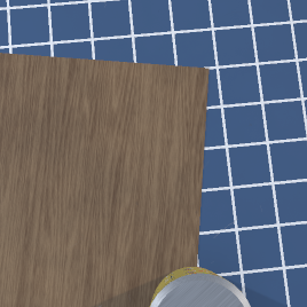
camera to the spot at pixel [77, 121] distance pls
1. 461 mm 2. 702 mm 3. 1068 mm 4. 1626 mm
1.
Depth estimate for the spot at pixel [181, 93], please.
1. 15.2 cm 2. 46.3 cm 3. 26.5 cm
2.
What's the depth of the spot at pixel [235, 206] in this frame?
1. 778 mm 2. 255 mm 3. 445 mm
3.
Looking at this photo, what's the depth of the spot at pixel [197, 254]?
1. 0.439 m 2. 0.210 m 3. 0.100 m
1.
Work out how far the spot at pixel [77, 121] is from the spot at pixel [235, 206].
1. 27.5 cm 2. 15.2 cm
2.
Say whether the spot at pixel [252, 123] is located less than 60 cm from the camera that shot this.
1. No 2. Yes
2.
